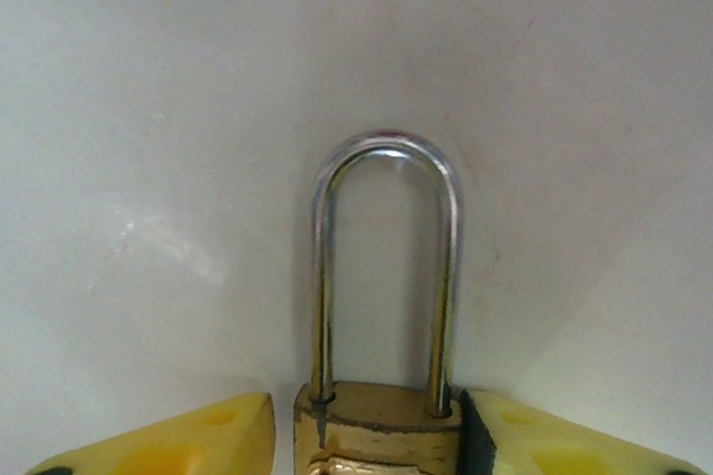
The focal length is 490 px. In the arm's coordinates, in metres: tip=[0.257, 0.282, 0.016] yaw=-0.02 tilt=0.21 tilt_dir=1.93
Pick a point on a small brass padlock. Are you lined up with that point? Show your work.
Small brass padlock: at (375, 468)
Where the gripper would land: (367, 418)
Gap right in the picture ≈ 0.003 m
Gap up in the picture ≈ -0.001 m
Picture right, in the arm's axes = (cos(yaw), sin(yaw)) = (cos(-0.02), sin(-0.02)) = (1.000, -0.020)
Picture up, in the arm's axes = (-sin(yaw), cos(yaw)) = (0.020, 1.000)
Move = gap right × picture right + gap up × picture up = 0.003 × (1.000, -0.020) + (-0.001) × (0.020, 1.000) = (0.003, -0.001) m
New position = tip + move = (0.257, 0.282) + (0.003, -0.001) = (0.260, 0.281) m
Distance to move = √(0.003² + (-0.001)²) = 0.003 m
Lined up (within 0.02 m)? 0.003 < 0.02, so yes
